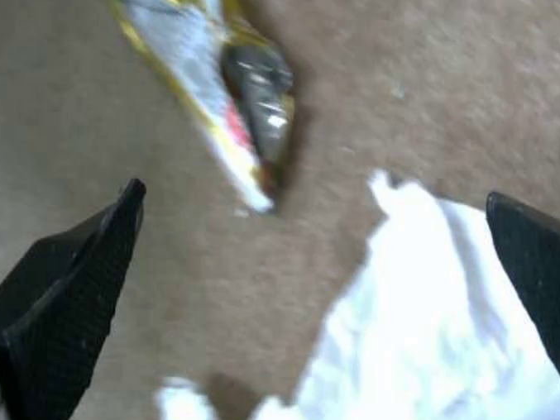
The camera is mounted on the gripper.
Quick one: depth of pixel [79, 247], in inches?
Estimated at 3.6 in.
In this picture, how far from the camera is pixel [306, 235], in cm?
The camera is 19.7 cm from pixel [306, 235].
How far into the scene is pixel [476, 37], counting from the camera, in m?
Somewhere near 0.171 m.
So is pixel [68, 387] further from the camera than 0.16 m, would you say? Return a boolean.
false
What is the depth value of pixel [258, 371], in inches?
I'd say 7.9 in.
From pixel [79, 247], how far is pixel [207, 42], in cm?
They're about 14.5 cm apart.
